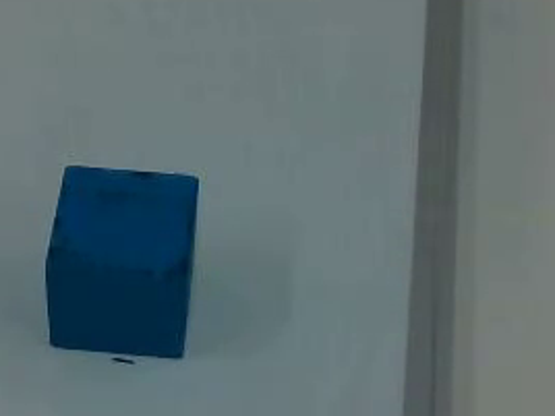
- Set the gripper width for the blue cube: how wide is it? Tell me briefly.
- Looks like 5.0 centimeters.
